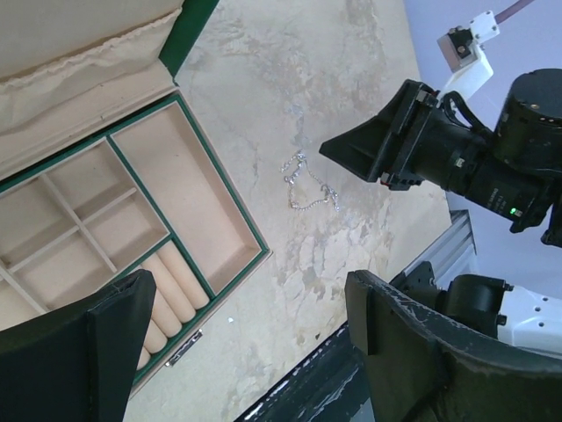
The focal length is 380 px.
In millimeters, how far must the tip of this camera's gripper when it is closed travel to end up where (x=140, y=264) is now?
154

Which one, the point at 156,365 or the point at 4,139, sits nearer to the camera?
the point at 4,139

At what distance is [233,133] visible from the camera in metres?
0.400

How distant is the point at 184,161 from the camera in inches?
12.34

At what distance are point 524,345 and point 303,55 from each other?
1.457 ft

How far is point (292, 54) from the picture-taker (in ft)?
1.538

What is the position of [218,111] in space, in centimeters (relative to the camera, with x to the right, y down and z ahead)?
(-6.5, -10.3, 38.9)

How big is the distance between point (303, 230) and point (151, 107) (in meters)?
0.244

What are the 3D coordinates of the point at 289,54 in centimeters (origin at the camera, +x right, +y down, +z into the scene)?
(1.0, -19.3, 46.6)

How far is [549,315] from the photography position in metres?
0.440

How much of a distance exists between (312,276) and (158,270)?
0.233m

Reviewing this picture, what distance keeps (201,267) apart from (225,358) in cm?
11.8

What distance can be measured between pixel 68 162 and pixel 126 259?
7.8 centimetres

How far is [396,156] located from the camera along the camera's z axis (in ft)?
1.193

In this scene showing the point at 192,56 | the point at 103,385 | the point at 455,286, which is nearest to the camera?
the point at 103,385

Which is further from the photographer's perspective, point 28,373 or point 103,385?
point 103,385

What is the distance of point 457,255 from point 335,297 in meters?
0.364

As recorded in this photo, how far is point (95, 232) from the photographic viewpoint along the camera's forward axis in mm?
256

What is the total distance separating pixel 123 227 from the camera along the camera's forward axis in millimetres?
269

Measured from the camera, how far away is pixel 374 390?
117 millimetres

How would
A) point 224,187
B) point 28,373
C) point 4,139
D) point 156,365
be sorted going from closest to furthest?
point 28,373 → point 4,139 → point 156,365 → point 224,187

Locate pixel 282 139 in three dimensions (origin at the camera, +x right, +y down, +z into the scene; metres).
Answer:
(0.001, -0.084, 0.448)

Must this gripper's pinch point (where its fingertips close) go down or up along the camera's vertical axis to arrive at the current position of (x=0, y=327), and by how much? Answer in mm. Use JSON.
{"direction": "down", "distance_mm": 44}

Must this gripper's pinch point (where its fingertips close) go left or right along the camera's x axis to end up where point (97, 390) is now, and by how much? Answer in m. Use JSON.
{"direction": "left", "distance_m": 0.038}

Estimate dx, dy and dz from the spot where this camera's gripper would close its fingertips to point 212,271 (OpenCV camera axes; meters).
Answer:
(-0.049, 0.025, 0.177)

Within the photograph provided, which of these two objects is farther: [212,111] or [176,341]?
[212,111]

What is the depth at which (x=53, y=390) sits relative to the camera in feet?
0.252
